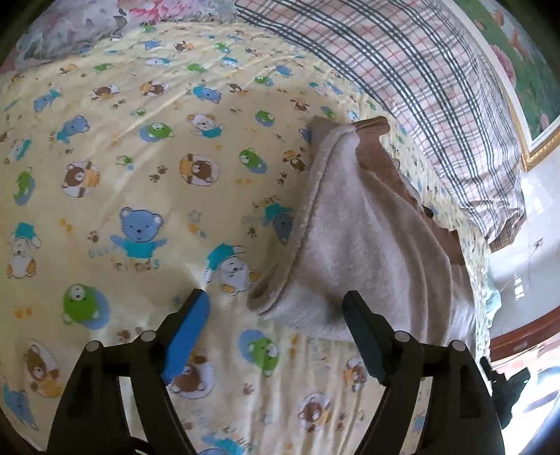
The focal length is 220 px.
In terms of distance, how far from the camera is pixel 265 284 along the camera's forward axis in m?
0.137

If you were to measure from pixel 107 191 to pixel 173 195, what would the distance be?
0.046 m

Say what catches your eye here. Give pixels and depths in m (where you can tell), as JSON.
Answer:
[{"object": "yellow bear-print sheet", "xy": [139, 174], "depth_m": 0.120}, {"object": "floral pillow", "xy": [104, 21]}, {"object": "brown ribbed band", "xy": [389, 164]}, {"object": "plaid pink-and-grey blanket", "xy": [437, 87]}, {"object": "small beige fleece garment", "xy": [368, 245]}]

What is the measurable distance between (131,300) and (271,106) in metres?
0.242

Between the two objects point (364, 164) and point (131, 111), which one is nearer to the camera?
point (131, 111)

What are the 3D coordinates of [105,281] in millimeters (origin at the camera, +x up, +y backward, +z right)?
(-24, -85, -89)

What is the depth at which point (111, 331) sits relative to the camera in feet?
0.251

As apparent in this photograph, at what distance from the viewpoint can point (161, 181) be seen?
0.127 meters

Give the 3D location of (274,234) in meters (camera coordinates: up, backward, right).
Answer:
(0.001, -0.160, 0.000)

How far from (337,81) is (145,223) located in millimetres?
416

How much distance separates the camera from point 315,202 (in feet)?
0.438

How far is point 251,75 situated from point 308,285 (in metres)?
0.271

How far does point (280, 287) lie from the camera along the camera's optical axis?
10.6 cm

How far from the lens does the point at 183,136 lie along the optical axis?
5.92 inches

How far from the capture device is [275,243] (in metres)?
0.157

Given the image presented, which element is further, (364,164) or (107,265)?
(364,164)

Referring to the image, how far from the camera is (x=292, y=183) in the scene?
192 millimetres

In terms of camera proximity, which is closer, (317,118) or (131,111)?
(131,111)
